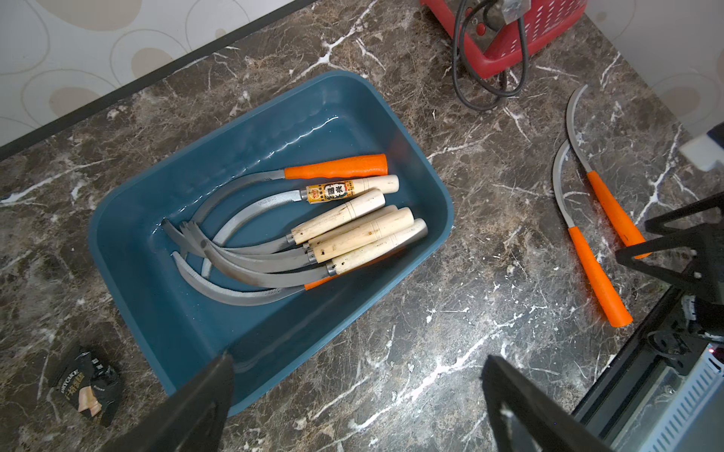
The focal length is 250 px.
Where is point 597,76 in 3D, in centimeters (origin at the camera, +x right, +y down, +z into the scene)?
(44.7, -26.2, 47.3)

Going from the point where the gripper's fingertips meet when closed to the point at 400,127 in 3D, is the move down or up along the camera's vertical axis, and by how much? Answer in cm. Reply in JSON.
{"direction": "up", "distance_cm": 16.5}

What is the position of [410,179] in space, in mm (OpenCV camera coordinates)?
(71, -59, 350)

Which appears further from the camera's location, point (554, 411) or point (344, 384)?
point (344, 384)

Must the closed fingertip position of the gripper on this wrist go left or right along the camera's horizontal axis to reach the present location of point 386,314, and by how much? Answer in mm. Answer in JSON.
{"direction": "right", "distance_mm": 37}

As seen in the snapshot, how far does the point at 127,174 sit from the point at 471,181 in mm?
487

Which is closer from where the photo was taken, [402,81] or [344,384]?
[344,384]

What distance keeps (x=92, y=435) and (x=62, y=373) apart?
0.072 m

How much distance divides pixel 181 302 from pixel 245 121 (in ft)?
0.711

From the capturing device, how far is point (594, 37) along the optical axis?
0.489m

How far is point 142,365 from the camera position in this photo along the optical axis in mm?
296

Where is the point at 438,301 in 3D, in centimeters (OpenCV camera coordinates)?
(11.2, 10.0, 35.6)

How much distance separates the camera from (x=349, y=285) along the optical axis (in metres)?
0.332

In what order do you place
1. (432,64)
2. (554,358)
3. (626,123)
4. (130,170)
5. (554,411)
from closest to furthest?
1. (554,411)
2. (130,170)
3. (554,358)
4. (432,64)
5. (626,123)

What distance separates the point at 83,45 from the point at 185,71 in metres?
0.106

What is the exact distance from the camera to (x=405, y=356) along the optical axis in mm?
336

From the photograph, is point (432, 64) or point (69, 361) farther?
point (432, 64)

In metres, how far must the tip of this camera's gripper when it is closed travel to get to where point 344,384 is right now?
0.265

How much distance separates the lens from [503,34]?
359mm

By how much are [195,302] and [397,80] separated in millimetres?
421

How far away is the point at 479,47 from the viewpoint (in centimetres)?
39.4

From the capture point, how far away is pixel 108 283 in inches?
9.59

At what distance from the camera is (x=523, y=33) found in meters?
0.319

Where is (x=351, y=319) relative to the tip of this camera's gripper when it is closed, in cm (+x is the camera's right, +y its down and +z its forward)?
(-0.8, 4.3, 17.3)

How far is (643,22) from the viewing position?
0.494m

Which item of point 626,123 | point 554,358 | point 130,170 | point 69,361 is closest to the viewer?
point 69,361

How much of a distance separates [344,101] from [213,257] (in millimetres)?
257
